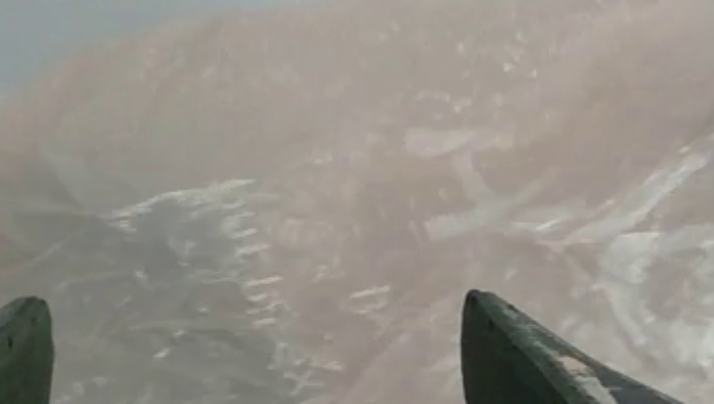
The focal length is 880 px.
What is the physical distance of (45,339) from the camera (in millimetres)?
139

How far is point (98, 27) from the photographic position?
799 mm

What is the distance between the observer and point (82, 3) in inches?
30.60

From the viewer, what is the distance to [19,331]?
124 millimetres

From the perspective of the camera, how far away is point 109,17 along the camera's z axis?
0.793 m
